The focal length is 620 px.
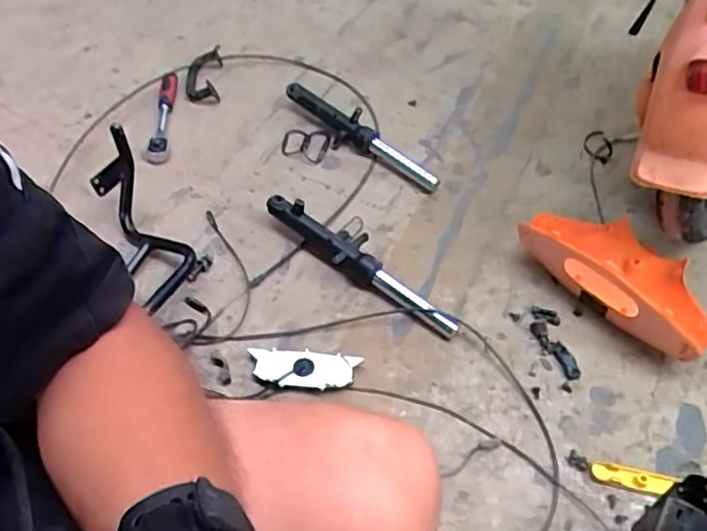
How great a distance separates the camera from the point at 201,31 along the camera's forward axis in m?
1.194

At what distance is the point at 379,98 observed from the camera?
3.500 feet

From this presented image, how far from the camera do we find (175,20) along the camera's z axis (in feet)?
3.989

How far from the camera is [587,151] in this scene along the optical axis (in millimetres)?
1058

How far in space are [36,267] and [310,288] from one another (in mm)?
637

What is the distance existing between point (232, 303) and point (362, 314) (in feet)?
0.599

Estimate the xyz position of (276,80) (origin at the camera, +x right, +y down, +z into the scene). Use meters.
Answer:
(-0.134, -0.325, 1.089)

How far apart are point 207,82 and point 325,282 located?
43.6cm

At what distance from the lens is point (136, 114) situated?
3.486 ft

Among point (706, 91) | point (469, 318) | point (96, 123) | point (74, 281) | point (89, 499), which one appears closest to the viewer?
point (89, 499)

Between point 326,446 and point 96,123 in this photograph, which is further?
point 96,123

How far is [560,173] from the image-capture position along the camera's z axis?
104.1 cm

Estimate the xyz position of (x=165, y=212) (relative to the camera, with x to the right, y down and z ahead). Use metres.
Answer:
(-0.288, -0.082, 0.954)

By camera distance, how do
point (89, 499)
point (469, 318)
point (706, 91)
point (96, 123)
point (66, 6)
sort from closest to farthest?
point (89, 499)
point (706, 91)
point (469, 318)
point (96, 123)
point (66, 6)

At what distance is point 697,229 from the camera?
0.854m

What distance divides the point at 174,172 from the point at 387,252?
0.374 m

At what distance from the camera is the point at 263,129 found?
3.337 ft

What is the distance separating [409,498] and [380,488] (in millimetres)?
16

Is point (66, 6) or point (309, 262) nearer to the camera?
point (309, 262)

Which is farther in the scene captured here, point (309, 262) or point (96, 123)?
point (96, 123)

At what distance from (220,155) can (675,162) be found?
67.5 cm

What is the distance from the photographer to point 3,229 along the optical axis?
26.2cm

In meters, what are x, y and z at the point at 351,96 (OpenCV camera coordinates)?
(-0.003, -0.299, 1.092)
